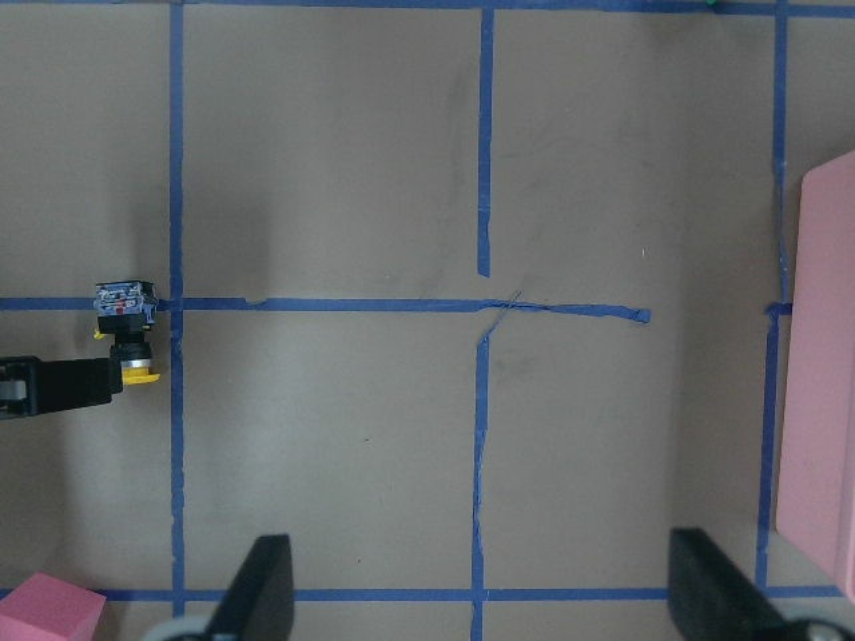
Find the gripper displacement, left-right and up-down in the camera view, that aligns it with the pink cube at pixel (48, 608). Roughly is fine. You'd go 0.30 m left and 0.19 m down.
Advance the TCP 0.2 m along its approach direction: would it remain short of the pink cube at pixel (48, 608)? Yes
